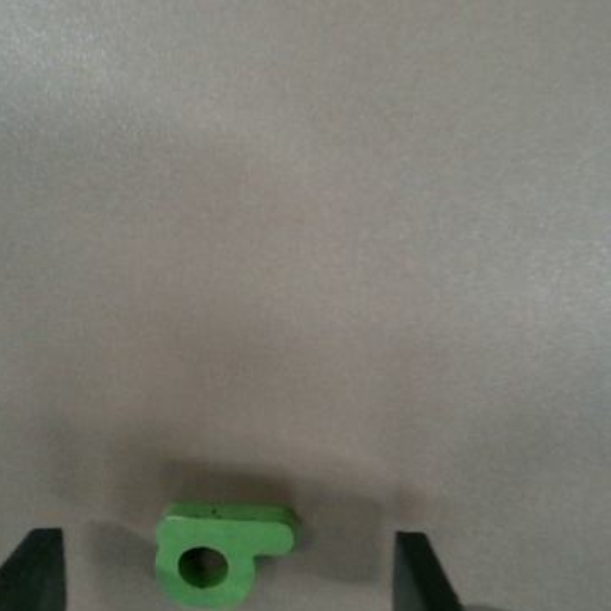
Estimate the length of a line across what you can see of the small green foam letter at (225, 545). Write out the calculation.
Actual size ≈ 2.5 cm
Edge pixels: (223, 608), (227, 505)
Apparent size = √((227 − 223)² + (608 − 505)²) = 103 px
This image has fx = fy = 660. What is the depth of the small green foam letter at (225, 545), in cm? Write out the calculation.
Depth = focal length × actual size ÷ apparent size = 660 × 2.5 ÷ 103 = 16.0 cm
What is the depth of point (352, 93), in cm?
14.3
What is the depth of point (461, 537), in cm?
15.7
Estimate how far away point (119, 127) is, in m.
0.146
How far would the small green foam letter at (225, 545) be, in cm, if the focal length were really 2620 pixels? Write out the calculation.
Depth = focal length × actual size ÷ apparent size = 2620 × 2.5 ÷ 103 = 63.6 cm
